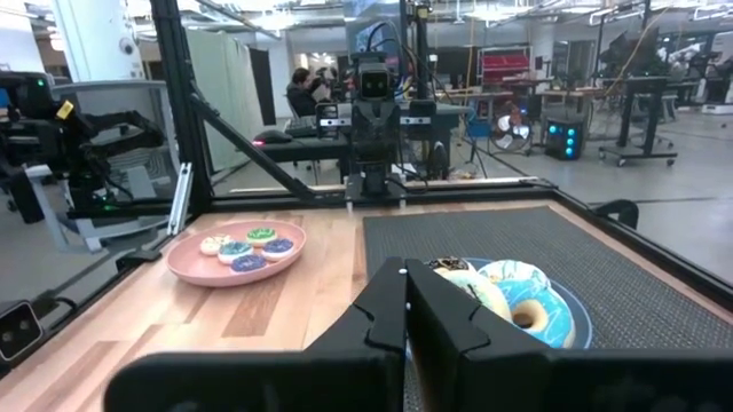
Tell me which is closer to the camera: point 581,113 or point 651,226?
point 651,226

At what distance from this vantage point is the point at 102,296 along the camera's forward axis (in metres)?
0.472

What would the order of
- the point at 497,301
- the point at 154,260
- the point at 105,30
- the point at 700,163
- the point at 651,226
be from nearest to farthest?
the point at 497,301 < the point at 154,260 < the point at 105,30 < the point at 651,226 < the point at 700,163

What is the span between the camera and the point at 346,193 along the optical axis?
77.3 centimetres

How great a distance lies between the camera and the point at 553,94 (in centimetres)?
387.2

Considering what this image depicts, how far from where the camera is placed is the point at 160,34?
663 millimetres

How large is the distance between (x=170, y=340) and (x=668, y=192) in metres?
3.550

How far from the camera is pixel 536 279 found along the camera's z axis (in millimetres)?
381

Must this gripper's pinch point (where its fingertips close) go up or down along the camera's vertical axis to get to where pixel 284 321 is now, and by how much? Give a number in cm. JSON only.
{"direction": "down", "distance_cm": 10.6}

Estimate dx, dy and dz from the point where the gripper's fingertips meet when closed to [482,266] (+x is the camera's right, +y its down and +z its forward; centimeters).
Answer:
(12.6, 5.0, 33.5)

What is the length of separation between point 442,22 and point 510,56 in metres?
0.759

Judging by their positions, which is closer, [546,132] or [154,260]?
[154,260]

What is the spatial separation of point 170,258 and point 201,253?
5.0 cm

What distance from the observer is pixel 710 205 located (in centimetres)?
274.1

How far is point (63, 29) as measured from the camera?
6.505 ft

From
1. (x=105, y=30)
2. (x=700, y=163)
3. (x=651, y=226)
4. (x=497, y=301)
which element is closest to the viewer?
(x=497, y=301)

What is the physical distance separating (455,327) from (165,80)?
2.583 feet

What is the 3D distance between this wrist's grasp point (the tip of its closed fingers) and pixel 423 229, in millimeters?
541

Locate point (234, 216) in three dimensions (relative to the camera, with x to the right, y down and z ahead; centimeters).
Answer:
(-26.7, 1.7, 74.6)

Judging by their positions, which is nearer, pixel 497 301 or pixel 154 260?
pixel 497 301

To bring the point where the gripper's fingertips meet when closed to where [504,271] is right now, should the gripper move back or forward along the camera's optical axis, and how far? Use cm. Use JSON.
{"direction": "forward", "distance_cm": 29.7}

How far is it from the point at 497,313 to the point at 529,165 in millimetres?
3854

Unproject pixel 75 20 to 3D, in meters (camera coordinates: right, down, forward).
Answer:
(-1.587, -1.023, 2.004)

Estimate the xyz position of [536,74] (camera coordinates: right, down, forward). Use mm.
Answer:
(1793, -1420, 3939)

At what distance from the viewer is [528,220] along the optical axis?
2.168ft

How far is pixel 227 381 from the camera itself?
0.117ft

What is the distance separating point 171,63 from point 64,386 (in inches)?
21.84
